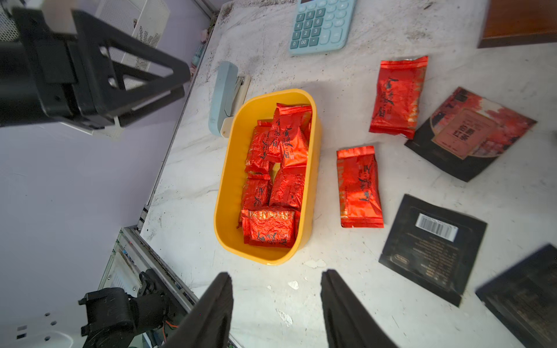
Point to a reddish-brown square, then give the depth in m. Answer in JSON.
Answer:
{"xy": [470, 132], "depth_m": 0.228}

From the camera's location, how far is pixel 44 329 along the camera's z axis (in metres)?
0.274

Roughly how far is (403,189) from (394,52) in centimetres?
20.0

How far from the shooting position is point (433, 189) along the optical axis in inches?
9.41

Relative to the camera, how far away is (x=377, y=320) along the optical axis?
0.238 m

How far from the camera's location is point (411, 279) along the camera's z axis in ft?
0.750

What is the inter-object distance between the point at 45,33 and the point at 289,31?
16.06 inches

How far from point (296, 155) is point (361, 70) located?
0.171 meters

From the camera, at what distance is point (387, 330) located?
0.758 ft

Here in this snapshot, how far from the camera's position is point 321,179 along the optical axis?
0.317m

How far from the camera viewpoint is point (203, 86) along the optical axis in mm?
566

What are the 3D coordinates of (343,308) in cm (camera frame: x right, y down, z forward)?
(2.7, 5.0, 7.6)

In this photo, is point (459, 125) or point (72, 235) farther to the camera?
point (72, 235)

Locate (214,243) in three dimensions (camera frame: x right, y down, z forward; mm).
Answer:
(-126, 142, 405)

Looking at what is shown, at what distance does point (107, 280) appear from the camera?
1.939 feet

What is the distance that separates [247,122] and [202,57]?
416 mm
